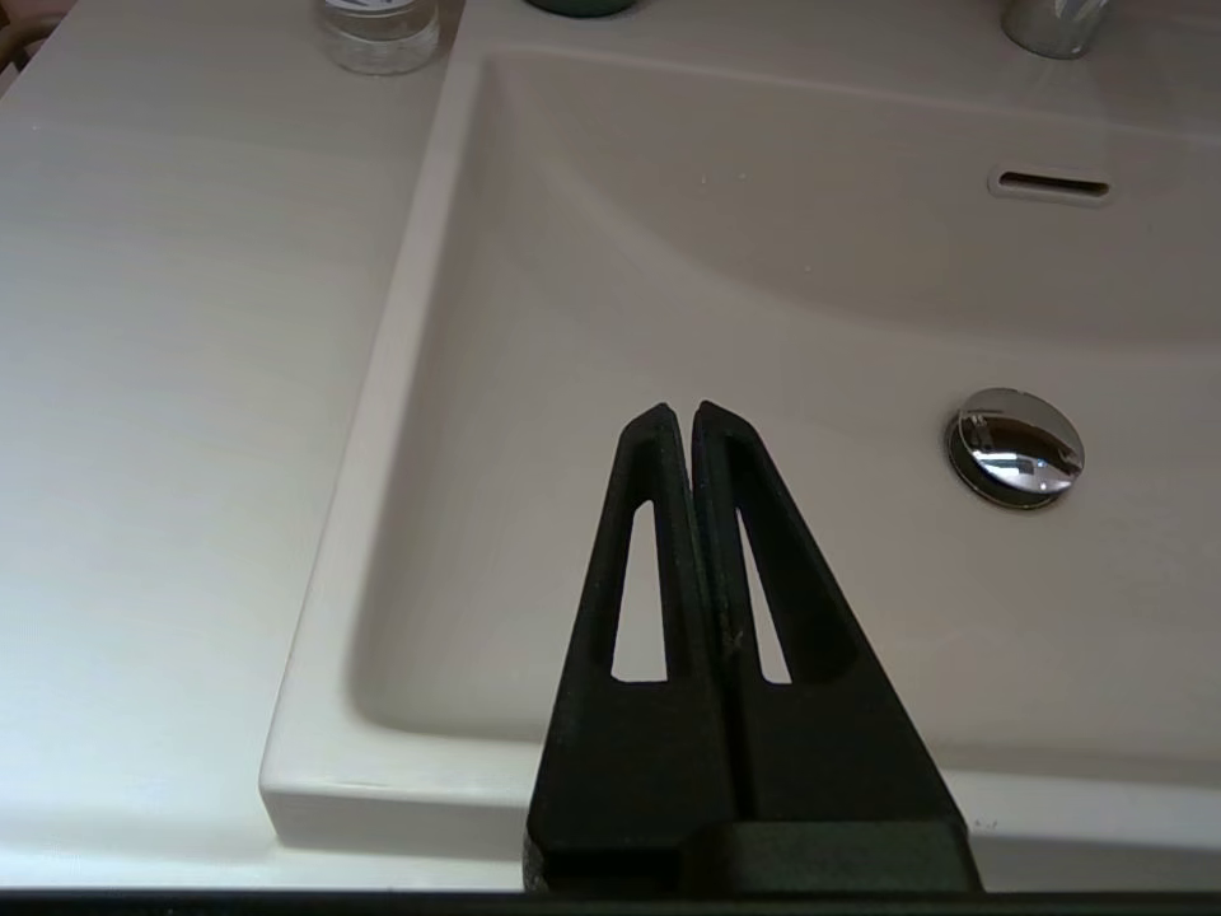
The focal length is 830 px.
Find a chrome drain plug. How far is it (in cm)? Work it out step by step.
Position in the image: (1014, 447)
Endpoints: (956, 411), (1070, 486)
Apparent size = sqrt((1070 - 956)**2 + (486 - 411)**2) = 136 px
Real size ~ 6.8 cm
Distance = focal length * real size / apparent size = 830 * 6.8 / 136 = 41.5 cm
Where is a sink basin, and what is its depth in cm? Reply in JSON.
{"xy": [840, 246], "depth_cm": 44.5}
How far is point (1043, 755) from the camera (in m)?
0.344
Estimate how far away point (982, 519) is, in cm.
42.1
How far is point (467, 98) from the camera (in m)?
0.359
